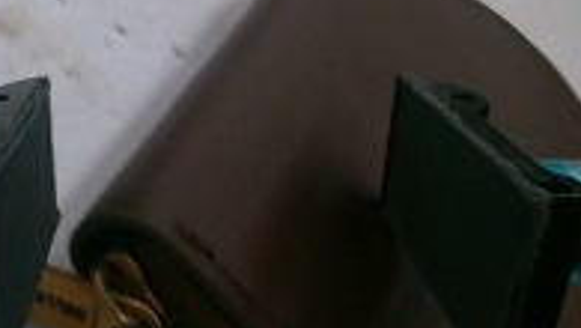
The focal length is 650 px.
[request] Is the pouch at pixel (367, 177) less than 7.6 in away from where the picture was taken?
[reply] yes
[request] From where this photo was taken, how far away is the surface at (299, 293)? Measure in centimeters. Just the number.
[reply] 8.5
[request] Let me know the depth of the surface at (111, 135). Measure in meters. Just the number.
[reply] 0.121
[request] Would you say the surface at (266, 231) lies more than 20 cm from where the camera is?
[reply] no
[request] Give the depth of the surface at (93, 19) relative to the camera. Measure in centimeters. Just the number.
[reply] 13.4
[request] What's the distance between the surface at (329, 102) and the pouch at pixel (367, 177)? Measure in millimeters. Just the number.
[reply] 15
